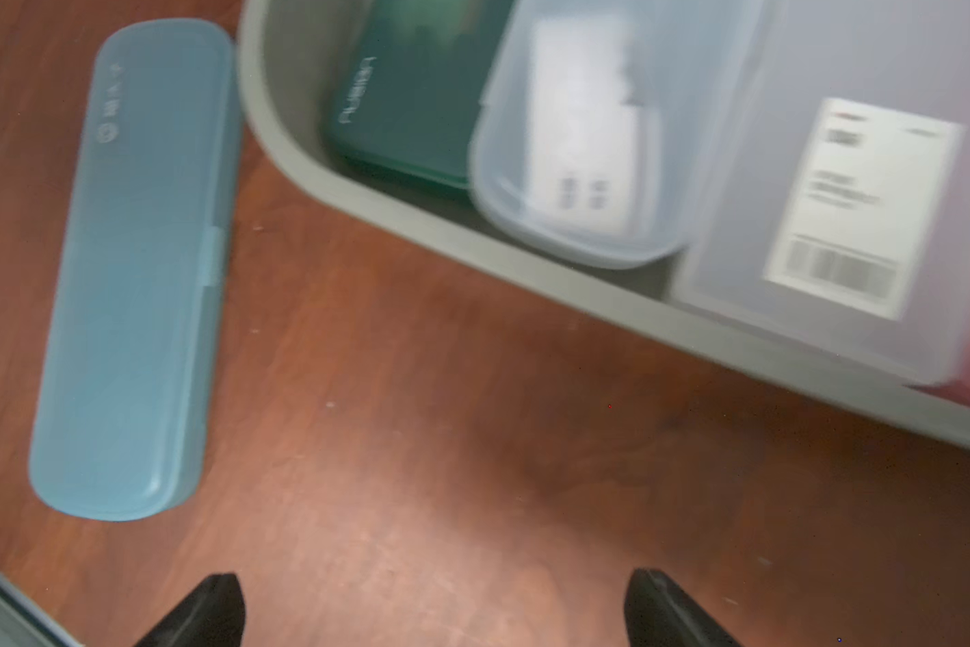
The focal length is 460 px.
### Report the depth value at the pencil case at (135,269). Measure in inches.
Close to 8.2 inches.

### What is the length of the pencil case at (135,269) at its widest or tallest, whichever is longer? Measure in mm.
I'd guess 222 millimeters.

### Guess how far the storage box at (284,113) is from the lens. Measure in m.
Roughly 0.163 meters from the viewpoint.

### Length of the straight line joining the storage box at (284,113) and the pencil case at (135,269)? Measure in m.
About 0.105 meters apart.

